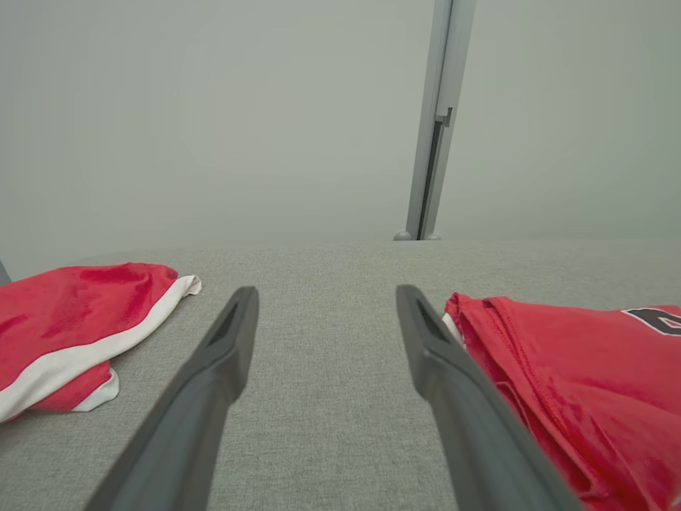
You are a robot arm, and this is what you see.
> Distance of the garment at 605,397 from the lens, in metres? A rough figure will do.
0.19 m.
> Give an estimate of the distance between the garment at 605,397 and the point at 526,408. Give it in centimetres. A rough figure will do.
5 cm.
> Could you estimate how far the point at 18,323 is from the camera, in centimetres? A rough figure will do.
25 cm.
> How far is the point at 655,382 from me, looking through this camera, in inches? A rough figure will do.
8 in.
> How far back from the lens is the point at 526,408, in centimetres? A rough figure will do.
18 cm.
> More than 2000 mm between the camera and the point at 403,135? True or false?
False.
